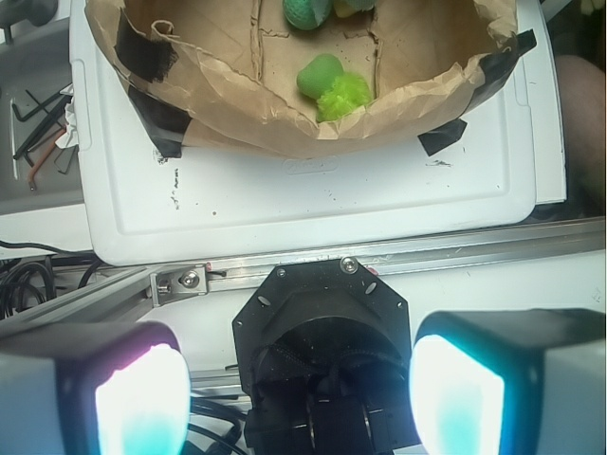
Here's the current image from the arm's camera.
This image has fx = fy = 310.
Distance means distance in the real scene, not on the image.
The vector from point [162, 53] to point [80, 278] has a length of 27 centimeters.
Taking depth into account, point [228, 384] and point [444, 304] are 22 centimeters apart.
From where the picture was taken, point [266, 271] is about 29 centimeters away.
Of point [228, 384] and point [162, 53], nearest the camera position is point [162, 53].
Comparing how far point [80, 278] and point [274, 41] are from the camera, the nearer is point [274, 41].
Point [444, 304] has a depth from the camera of 29 centimeters.
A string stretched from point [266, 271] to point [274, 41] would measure 21 centimeters.
